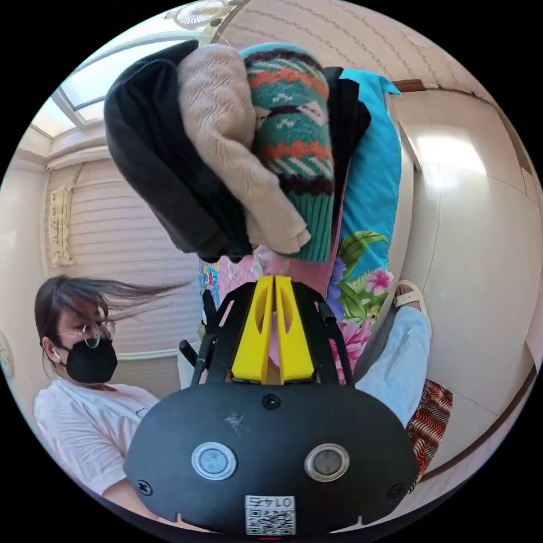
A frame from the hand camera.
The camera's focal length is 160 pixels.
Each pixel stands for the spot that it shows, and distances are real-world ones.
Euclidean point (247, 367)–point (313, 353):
3.0cm
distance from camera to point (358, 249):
23.4cm
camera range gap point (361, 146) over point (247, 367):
11.2cm
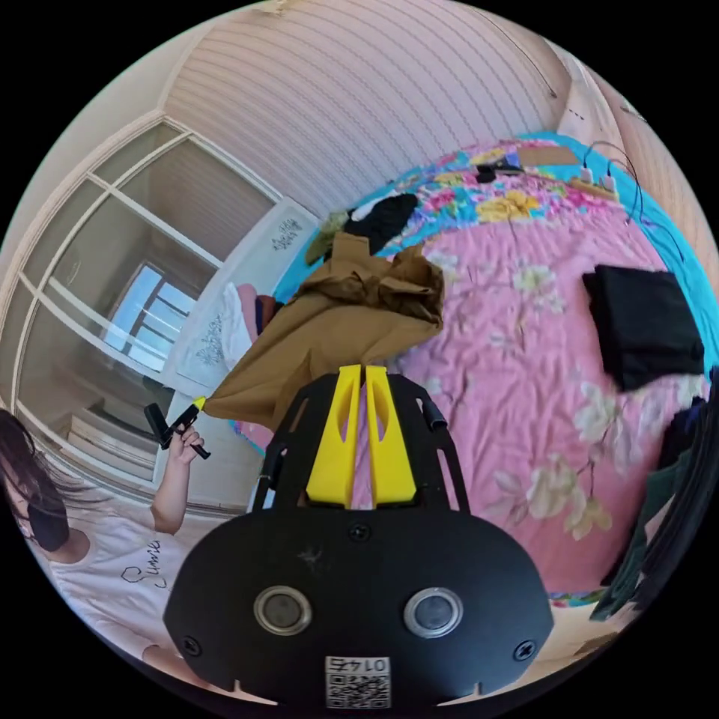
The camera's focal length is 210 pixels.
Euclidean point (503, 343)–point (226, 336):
88.9cm
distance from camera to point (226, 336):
73.0cm
